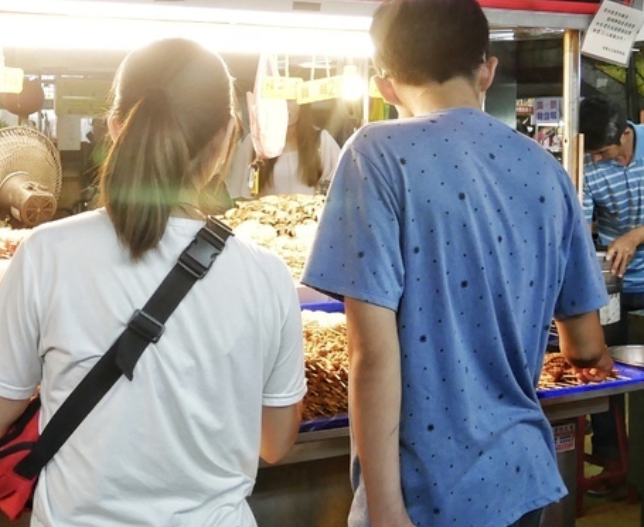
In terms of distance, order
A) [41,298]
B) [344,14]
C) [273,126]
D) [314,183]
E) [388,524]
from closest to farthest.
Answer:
1. [41,298]
2. [388,524]
3. [344,14]
4. [273,126]
5. [314,183]

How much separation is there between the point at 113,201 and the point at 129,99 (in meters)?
0.25

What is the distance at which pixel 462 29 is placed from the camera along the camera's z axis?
2634mm

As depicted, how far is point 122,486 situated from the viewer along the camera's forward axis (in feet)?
7.16

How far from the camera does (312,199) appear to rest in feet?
20.5

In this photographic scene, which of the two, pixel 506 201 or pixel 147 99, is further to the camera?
pixel 506 201

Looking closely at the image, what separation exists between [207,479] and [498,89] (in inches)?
173

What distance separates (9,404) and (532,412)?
4.38ft

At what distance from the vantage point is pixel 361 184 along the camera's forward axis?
8.27 feet

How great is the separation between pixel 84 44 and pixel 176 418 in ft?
8.89

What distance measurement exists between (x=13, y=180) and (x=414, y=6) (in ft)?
11.5

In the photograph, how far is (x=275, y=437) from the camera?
256cm

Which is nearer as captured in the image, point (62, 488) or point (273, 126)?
point (62, 488)

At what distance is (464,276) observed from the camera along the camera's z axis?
102 inches

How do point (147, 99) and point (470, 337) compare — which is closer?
point (147, 99)

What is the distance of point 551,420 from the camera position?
14.6 ft

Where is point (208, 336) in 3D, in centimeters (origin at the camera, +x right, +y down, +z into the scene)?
(-25, 16, 222)

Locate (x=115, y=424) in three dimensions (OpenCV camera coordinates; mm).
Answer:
(-436, 335, 2164)

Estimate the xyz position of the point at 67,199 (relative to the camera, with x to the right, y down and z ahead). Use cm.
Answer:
(-196, -49, 772)

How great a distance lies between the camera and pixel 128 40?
4.37m

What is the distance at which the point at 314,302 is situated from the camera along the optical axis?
17.1ft

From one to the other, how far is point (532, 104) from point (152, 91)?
10.5m

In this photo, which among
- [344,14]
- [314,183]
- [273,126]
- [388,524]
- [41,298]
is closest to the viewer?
[41,298]
